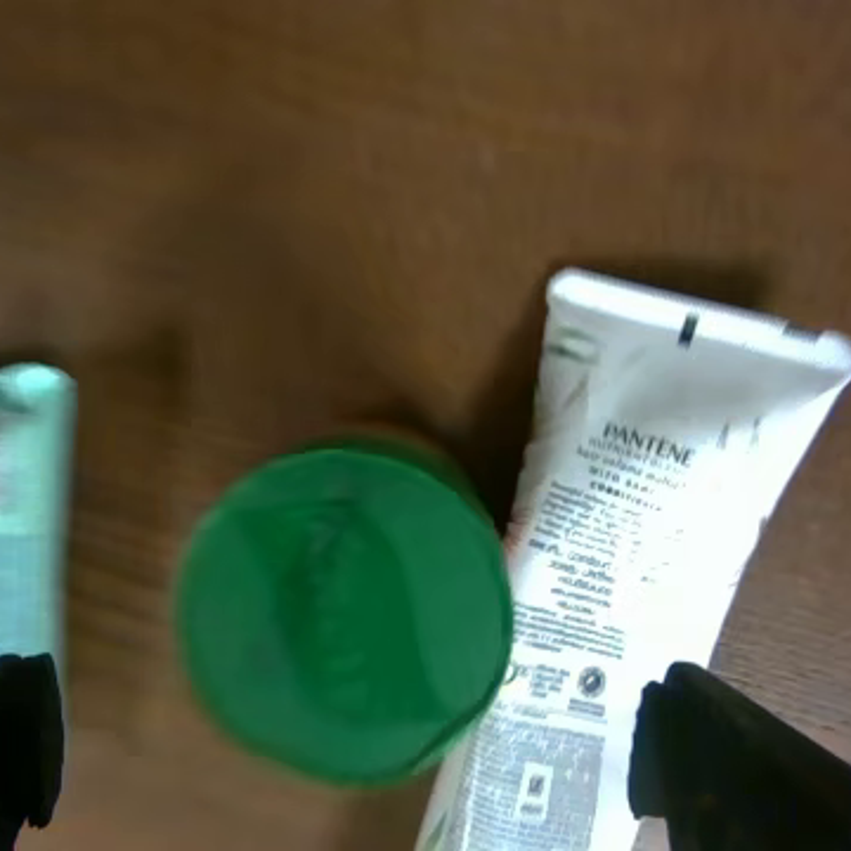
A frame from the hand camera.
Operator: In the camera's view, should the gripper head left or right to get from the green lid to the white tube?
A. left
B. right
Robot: B
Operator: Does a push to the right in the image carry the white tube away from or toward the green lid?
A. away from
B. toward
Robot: A
